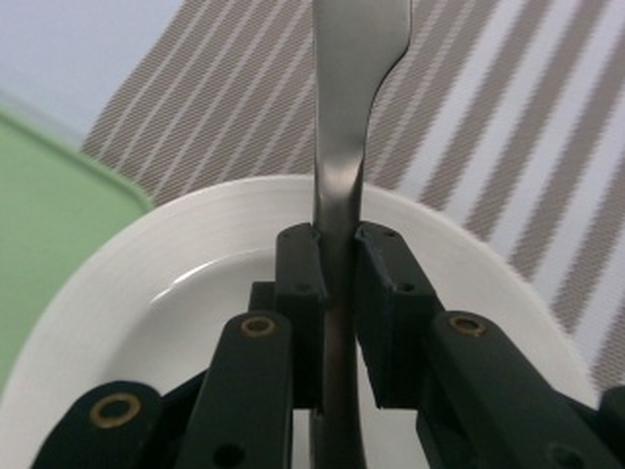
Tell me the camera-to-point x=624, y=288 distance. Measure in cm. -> approx. 17.6 centimetres
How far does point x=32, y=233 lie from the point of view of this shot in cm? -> approx. 20.5 centimetres
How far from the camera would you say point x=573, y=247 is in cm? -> approx. 18.1 centimetres
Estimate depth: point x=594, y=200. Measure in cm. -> approx. 18.5 centimetres
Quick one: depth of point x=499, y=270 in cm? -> approx. 14.9 centimetres
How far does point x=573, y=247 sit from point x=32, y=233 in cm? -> approx. 25.0 centimetres
